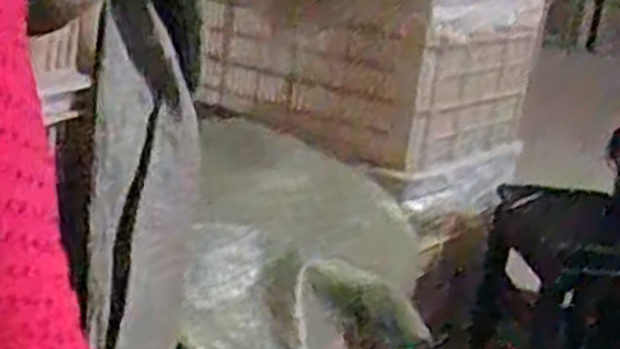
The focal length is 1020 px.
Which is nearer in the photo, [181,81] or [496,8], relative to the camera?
[181,81]

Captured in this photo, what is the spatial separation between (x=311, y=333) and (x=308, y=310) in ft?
0.092

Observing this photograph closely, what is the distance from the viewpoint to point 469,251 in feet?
5.180

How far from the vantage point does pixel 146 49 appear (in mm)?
836

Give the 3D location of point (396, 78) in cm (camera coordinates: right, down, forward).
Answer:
(11.9, -13.3, 140.9)

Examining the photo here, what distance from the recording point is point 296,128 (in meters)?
1.447

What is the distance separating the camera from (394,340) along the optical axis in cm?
120.7

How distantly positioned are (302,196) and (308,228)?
0.050 metres

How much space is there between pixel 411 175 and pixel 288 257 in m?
0.393

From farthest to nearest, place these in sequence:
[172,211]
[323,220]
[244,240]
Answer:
[323,220], [244,240], [172,211]

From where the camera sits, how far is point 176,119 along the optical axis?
830mm

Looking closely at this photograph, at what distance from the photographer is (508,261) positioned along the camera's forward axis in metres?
1.515

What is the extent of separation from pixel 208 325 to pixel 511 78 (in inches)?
31.15

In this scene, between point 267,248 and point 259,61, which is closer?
point 267,248

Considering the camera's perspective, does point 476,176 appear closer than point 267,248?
No

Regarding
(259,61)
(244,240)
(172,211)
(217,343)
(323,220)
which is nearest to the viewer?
(172,211)

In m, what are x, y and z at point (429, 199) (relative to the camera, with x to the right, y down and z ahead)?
(0.167, 0.035, 1.425)

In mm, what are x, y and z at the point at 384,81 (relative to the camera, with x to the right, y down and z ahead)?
(103, -129, 1417)

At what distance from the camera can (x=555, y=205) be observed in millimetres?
1504

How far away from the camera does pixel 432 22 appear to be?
1.404m

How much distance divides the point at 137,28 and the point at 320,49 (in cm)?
63.5

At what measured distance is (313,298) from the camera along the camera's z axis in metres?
1.060

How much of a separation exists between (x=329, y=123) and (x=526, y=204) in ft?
1.106
